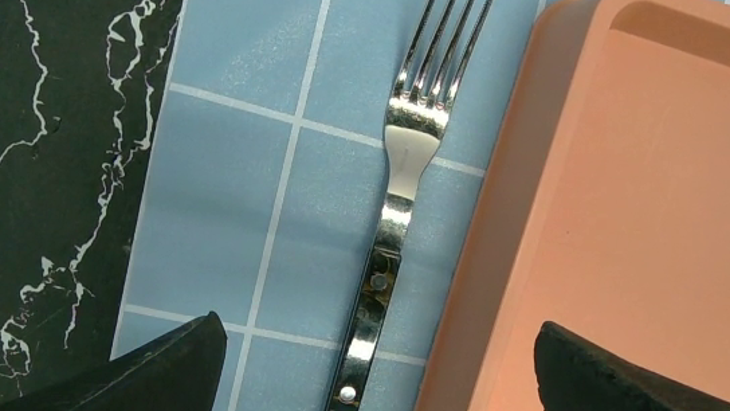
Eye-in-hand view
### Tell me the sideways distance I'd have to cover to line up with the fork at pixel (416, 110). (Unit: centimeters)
right: 1.4

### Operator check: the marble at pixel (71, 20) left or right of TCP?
left

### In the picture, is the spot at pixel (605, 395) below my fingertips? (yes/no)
Yes

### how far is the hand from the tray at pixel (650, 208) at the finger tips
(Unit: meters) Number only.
0.135

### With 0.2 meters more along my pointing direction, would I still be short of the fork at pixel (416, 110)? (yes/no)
No

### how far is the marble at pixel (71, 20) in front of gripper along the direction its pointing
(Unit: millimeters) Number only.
93

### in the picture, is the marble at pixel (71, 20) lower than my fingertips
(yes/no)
No

